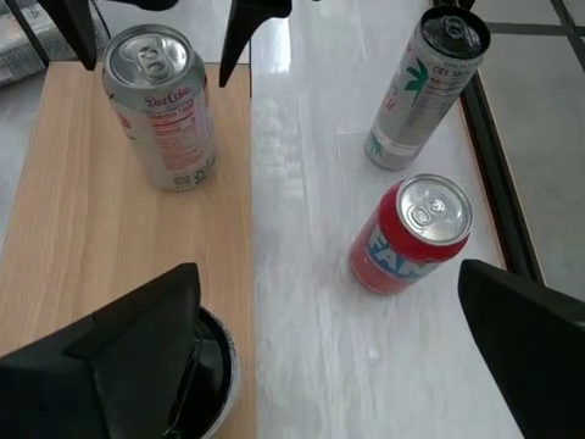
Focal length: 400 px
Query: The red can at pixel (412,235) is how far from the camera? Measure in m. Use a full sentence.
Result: Looking through the camera, the red can at pixel (412,235) is about 0.262 metres away.
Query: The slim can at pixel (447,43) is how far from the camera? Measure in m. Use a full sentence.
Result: Looking through the camera, the slim can at pixel (447,43) is about 0.291 metres away.
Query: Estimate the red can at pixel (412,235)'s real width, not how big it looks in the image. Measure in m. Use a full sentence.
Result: Measured across, the red can at pixel (412,235) comes to 0.062 metres.
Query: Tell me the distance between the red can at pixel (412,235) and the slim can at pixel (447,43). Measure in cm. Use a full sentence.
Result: The slim can at pixel (447,43) lies at a distance from the red can at pixel (412,235) of about 14.8 centimetres.
